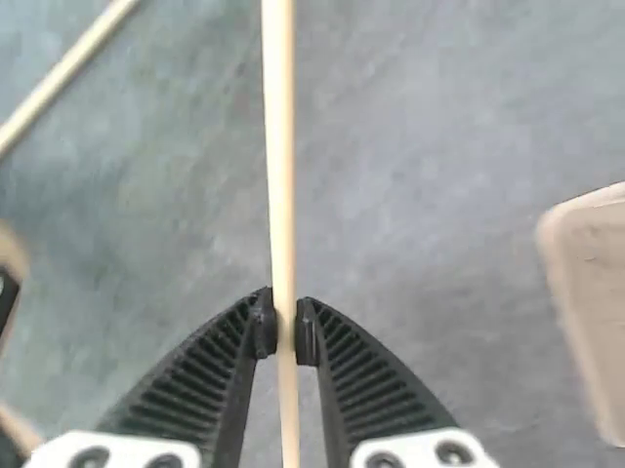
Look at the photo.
I'm checking: point (159, 108) further than 20cm from the camera? Return a boolean.
=> True
What's the distance from my viewpoint to point (392, 312)? Round it.
=> About 24cm.
Which is at less depth: point (374, 368) or point (501, 19)?
=> Point (374, 368).
Give the depth of point (78, 174) relative to the camera. Round it.
=> About 23cm.
